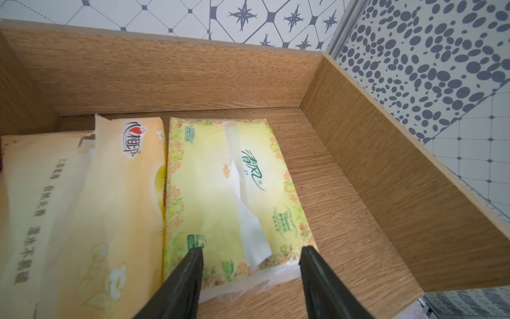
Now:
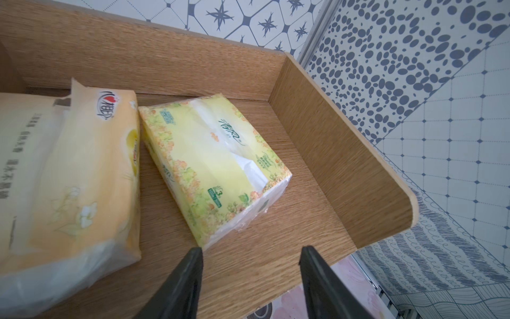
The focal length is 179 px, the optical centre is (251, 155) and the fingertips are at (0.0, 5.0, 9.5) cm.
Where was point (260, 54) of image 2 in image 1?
[293, 57]
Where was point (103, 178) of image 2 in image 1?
[131, 233]
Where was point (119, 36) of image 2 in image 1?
[142, 55]
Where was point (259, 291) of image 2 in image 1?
out of view
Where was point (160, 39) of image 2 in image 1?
[185, 54]
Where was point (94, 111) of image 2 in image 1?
[120, 147]
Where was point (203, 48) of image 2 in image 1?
[230, 58]
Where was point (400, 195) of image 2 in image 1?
[498, 240]
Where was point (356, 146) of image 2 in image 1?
[424, 168]
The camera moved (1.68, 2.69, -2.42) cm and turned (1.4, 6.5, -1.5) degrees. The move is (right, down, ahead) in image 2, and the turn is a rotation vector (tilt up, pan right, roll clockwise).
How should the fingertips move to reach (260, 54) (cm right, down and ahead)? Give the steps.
In image 1: (293, 57)
Lens distortion: small
Without the rotation = (293, 57) rotated by (-1.4, -6.5, 1.5) degrees = (274, 65)
Shift in x = 274 - 260 = 14 px
Pixels from centre = 274 - 251 = 23 px
Depth = (focal length * move right - pixels from centre * move ahead) / shift = (179 * 1.68 - 23 * (-2.42)) / 14 = (300.72 - (-55.66)) / 14 = 356.38 / 14 = 25.5 cm
Right of the camera ~ 1.3 cm
Down from the camera ~ -13.4 cm
From the fingertips = (right, down, depth) - fingertips = (1.3, -13.4, 25.5) - (0.0, 5.0, 9.5) = (1.3, -18.4, 16.0) cm
Would the fingertips close on that exact spot? no
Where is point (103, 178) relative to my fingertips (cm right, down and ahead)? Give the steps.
In image 1: (131, 233)
Lens distortion: small
Without the rotation = (131, 233) rotated by (-1.4, -6.5, 1.5) degrees = (95, 242)
Shift in y = 242 - 178 = 64 px
Pixels from centre = 242 - 155 = 87 px
Depth = (focal length * move down - pixels from centre * move ahead) / shift = (179 * 2.69 - 87 * (-2.42)) / 64 = (481.51 - (-210.54)) / 64 = 692.05 / 64 = 10.8 cm
Right of the camera = (x - centre x) * depth / focal length = (103 - 251) * 10.8 / 179 = -8.9 cm
Down from the camera = (y - centre y) * depth / focal length = (178 - 155) * 10.8 / 179 = 1.4 cm
From the fingertips = (right, down, depth) - fingertips = (-8.9, 1.4, 10.8) - (0.0, 5.0, 9.5) = (-8.9, -3.6, 1.3) cm
Would the fingertips close on that exact spot? no
